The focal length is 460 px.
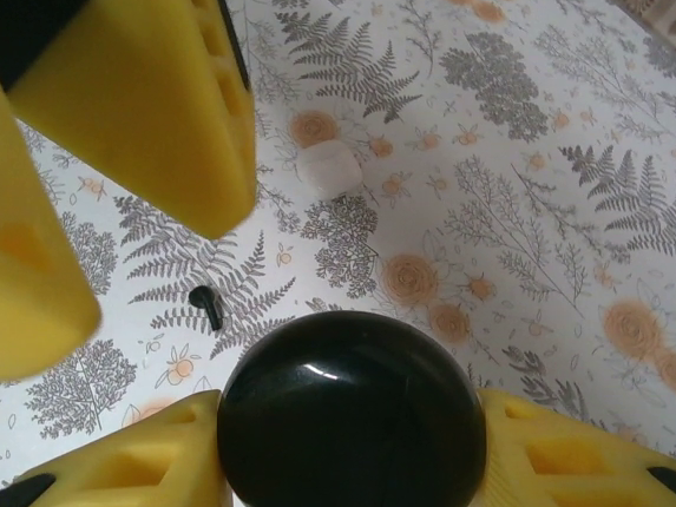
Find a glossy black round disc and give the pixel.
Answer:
(352, 428)

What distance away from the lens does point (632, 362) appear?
33.3 cm

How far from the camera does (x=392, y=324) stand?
82 millimetres

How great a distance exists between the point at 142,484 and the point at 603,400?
0.341m

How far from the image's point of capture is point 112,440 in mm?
72

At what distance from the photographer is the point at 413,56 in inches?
16.78

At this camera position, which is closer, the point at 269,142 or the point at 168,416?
the point at 168,416

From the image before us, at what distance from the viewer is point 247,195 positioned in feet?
0.346

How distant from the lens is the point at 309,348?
77 mm

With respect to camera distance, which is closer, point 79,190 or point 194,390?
point 194,390

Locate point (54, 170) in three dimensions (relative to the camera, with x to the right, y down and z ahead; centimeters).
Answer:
(-21.2, -6.2, 34.3)

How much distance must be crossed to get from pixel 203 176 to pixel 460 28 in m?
0.431

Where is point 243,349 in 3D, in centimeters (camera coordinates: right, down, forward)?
(-6.2, 6.4, 30.7)

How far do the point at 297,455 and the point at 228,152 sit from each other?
64 mm

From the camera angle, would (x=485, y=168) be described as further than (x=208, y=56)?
Yes

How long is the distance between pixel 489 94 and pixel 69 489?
0.435 meters

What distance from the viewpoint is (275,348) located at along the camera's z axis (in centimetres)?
7.9

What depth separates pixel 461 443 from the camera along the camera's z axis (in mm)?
72

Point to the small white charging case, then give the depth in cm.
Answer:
[329, 170], 35.2 cm
